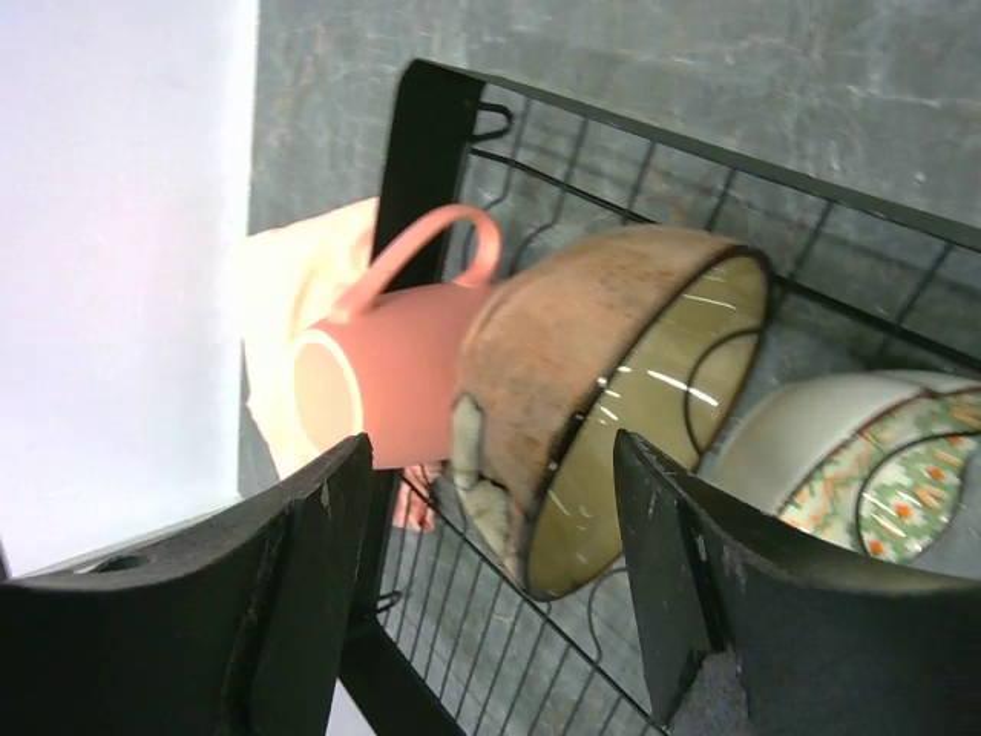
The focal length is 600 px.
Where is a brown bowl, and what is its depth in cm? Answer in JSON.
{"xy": [629, 330], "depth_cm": 14.2}
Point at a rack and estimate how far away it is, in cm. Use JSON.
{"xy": [451, 652], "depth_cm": 41.4}
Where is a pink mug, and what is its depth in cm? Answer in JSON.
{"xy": [376, 364], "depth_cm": 22.6}
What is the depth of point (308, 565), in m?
0.10
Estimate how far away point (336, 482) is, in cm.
11.4
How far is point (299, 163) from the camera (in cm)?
46.8
